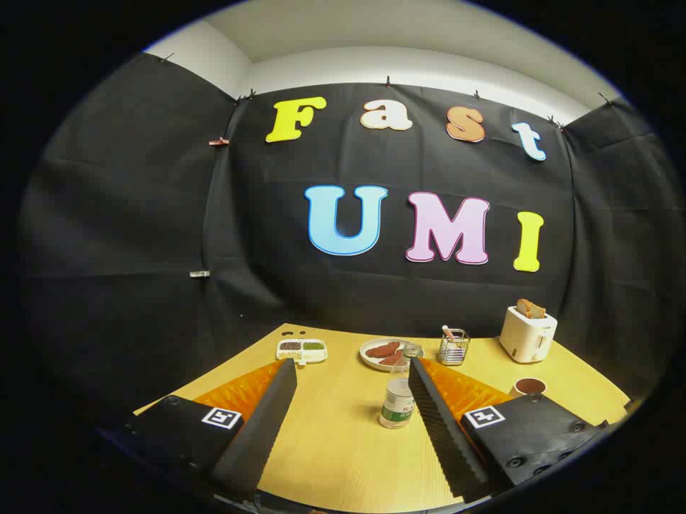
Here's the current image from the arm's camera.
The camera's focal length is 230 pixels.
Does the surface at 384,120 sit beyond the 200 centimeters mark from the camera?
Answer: No
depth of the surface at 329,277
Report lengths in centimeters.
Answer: 90.4 centimeters, roughly.
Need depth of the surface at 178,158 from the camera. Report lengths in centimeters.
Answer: The depth is 70.6 centimeters.
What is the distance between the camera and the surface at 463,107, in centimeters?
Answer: Estimated at 84.8 centimeters.
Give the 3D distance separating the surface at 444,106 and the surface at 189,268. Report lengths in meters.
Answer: approx 1.468 meters
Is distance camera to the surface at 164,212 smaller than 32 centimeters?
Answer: No
